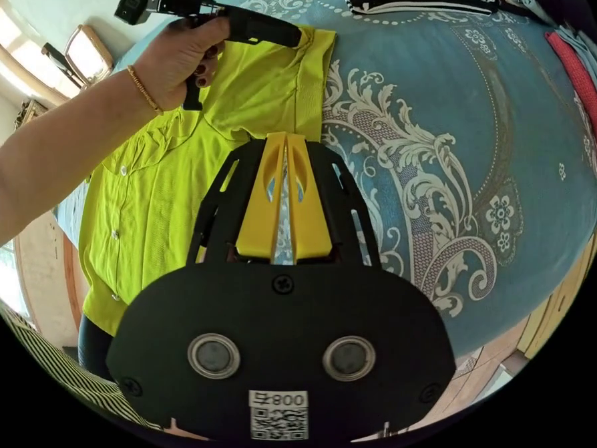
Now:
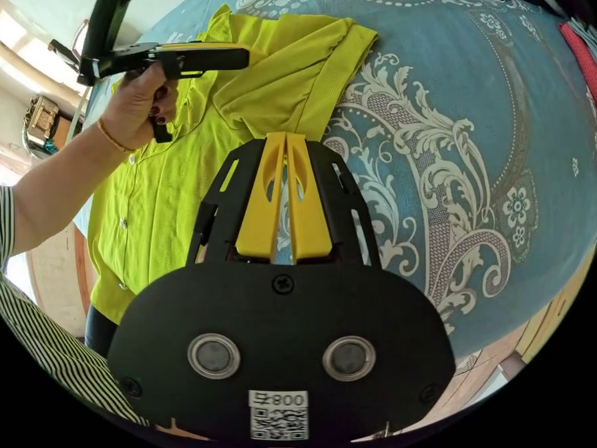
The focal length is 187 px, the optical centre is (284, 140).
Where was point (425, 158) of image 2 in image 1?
[408, 171]
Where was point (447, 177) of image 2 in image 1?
[429, 189]
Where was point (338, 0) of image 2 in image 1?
[327, 18]
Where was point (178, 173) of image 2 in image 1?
[170, 186]
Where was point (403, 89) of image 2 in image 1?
[386, 107]
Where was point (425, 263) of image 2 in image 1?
[410, 270]
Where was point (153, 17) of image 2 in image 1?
[146, 27]
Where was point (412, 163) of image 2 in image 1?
[395, 176]
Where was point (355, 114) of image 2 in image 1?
[341, 130]
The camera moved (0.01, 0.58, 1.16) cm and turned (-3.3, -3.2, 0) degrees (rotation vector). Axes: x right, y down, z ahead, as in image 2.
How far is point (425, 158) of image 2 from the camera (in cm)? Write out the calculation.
Match in image 1: (408, 171)
Lens distortion: too large to triangulate
Depth by eye ≈ 16.0 cm
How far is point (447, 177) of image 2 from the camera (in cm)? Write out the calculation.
Match in image 1: (429, 189)
Lens distortion: too large to triangulate
Depth by eye ≈ 14.3 cm
